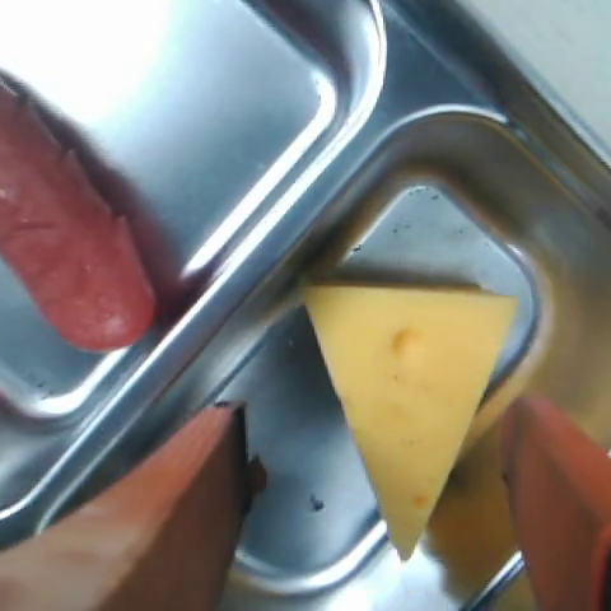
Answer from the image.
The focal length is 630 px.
How far would the fingers have to move in a straight line to touch the cheese seen at (411, 383)?
0.033 meters
